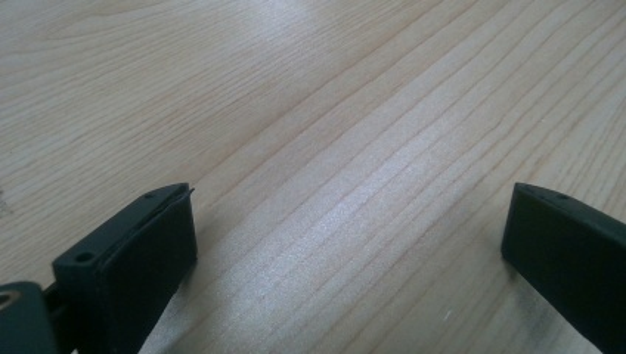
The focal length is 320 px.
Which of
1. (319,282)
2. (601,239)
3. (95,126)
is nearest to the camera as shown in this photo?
(601,239)

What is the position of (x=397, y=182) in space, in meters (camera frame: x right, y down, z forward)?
(0.028, 0.002, 0.108)

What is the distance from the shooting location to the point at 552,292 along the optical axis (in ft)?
0.24

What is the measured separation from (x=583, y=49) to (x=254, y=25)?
0.458 ft

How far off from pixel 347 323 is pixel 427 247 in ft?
0.11

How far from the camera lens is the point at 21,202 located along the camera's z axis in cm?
10.7

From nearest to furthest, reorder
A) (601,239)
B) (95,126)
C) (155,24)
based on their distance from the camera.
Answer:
(601,239)
(95,126)
(155,24)

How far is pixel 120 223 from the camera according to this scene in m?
0.07

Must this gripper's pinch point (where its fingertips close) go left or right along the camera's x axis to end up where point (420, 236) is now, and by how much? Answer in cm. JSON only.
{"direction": "right", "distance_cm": 2.4}

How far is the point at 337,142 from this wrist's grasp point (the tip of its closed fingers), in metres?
0.02

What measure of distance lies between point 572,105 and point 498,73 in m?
0.03

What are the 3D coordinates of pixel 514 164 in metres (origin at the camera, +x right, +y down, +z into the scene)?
(0.069, -0.004, 0.110)

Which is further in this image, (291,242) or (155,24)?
(155,24)

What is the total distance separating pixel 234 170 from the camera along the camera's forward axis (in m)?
0.11

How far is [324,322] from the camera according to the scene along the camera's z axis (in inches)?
3.55

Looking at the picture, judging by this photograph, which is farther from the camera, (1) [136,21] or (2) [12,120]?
(1) [136,21]

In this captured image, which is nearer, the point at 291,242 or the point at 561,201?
the point at 561,201

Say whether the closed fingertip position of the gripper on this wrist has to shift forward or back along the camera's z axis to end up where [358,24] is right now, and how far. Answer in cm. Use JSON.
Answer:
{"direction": "forward", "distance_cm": 2.7}

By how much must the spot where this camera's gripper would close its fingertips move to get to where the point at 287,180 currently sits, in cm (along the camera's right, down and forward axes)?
(-1.8, -0.6, -0.5)

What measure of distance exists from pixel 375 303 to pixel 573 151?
3.49 inches

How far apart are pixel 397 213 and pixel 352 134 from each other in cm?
3.3

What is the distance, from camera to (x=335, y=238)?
0.329 ft

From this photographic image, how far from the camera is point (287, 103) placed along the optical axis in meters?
0.12

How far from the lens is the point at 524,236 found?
0.08 metres

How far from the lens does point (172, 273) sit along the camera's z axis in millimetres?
75

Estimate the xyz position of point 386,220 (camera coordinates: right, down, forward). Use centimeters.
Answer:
(2.3, 1.4, 10.2)

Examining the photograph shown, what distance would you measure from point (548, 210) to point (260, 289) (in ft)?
0.25
